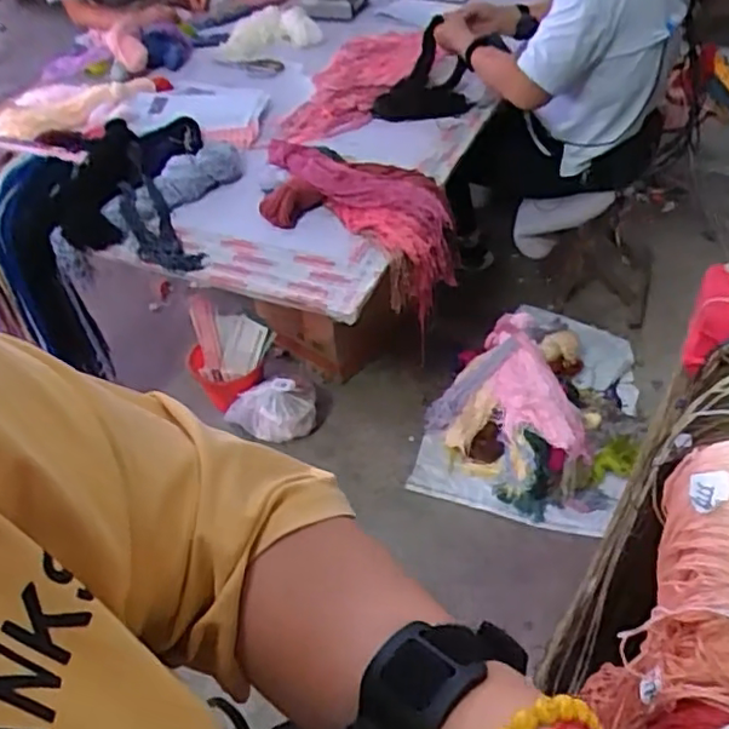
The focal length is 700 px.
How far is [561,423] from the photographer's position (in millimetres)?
1571

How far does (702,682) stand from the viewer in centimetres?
29.6

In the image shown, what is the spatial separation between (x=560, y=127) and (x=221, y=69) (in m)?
0.871

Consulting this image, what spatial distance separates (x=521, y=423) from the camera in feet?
5.242

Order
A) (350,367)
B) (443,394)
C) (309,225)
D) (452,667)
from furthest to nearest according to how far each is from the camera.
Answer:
(350,367), (443,394), (309,225), (452,667)

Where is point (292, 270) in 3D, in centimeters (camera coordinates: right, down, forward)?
(-12.6, -16.4, 123.3)

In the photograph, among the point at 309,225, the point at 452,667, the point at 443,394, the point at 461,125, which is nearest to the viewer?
the point at 452,667

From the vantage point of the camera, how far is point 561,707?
0.726ft

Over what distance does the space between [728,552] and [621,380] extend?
1499mm

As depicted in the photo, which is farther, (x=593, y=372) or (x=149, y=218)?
(x=593, y=372)

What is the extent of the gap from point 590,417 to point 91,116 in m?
1.346

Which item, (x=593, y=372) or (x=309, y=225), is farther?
(x=593, y=372)

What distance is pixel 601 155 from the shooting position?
148.4 centimetres

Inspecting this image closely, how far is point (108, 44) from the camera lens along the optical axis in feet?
6.046

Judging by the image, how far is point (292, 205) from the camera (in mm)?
1332

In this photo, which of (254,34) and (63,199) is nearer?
(63,199)

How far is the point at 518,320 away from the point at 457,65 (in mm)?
577

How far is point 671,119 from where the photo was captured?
7.776ft

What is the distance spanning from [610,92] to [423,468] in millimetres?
873

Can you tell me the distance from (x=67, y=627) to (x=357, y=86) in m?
1.561

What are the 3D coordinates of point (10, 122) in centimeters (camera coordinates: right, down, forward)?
(-84.3, -57.5, 167.5)

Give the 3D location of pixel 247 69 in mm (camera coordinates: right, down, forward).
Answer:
(-293, -740, 1765)

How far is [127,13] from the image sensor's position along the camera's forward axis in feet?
6.803
